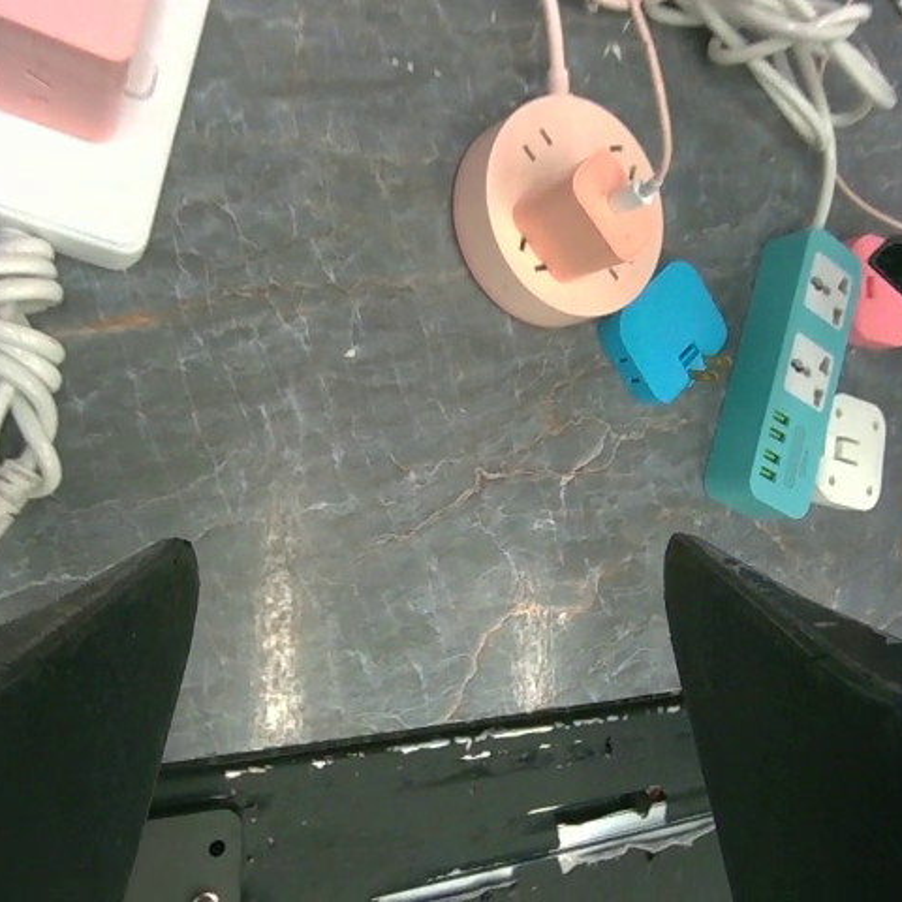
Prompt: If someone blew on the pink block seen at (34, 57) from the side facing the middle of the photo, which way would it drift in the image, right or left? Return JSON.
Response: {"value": "left"}

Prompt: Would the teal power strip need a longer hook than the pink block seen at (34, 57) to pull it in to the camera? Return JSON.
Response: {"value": "yes"}

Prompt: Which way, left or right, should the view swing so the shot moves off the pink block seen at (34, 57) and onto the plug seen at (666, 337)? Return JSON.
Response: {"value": "right"}

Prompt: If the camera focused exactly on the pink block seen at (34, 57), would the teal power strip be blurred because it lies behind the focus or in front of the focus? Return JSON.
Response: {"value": "behind the focus"}

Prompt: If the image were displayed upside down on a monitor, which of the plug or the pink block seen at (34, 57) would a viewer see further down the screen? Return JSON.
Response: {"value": "the pink block"}

